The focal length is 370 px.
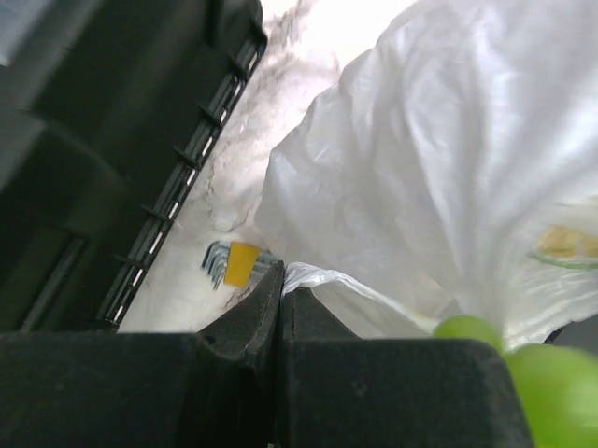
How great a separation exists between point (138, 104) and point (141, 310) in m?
0.191

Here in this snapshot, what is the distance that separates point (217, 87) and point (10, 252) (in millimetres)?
126

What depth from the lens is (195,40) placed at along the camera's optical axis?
0.147 meters

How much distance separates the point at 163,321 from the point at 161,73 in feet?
0.656

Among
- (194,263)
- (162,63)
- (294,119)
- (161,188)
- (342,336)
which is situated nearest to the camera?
(342,336)

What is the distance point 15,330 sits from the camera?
0.371 ft

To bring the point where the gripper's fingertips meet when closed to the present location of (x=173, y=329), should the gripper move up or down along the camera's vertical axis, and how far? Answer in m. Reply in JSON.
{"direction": "down", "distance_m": 0.058}

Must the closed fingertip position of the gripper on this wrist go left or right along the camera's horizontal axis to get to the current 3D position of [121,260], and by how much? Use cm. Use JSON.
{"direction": "left", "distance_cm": 7.5}

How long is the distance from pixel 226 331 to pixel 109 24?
0.082 metres

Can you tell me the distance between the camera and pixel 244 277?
0.297 m

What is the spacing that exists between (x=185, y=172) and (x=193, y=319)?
0.142 metres

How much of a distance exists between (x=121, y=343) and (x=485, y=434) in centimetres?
3.1

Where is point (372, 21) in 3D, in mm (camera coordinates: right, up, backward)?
(69, 202, -353)

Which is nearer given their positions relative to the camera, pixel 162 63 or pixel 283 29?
pixel 162 63

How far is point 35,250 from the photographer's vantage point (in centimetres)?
10.2

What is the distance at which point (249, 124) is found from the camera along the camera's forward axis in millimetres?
306

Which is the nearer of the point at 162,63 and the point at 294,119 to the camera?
the point at 162,63

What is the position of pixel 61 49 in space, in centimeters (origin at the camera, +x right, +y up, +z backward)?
(-5.5, 4.1, -8.2)

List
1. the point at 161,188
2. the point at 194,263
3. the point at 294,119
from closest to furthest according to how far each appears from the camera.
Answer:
the point at 161,188 → the point at 194,263 → the point at 294,119

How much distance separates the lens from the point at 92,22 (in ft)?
0.286

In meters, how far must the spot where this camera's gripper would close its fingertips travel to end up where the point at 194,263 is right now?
0.156

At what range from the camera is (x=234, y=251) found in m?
0.295

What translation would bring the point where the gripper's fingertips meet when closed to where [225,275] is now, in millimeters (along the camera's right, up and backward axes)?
(-54, -19, -143)

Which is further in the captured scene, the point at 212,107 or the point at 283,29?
the point at 283,29

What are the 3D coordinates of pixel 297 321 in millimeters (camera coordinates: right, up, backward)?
(-1, -22, -87)

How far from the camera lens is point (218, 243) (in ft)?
0.956

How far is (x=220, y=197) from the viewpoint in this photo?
0.965 feet
